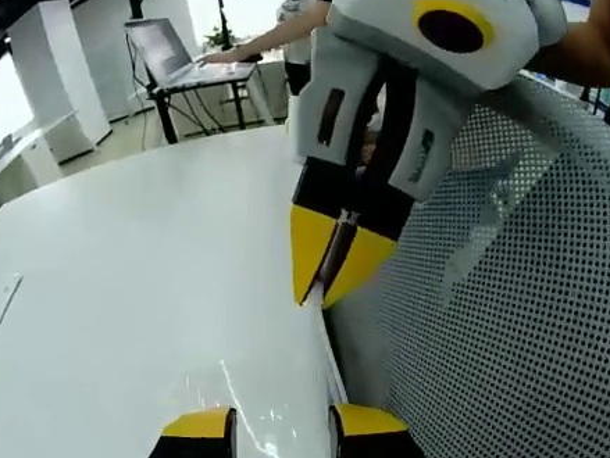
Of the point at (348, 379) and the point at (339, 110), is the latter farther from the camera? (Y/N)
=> N
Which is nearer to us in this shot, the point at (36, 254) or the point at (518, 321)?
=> point at (518, 321)
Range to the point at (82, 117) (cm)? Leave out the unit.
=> 311.5
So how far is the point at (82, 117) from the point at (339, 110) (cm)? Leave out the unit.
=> 461.5
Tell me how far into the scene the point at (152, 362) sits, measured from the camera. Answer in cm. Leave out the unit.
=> 26.9
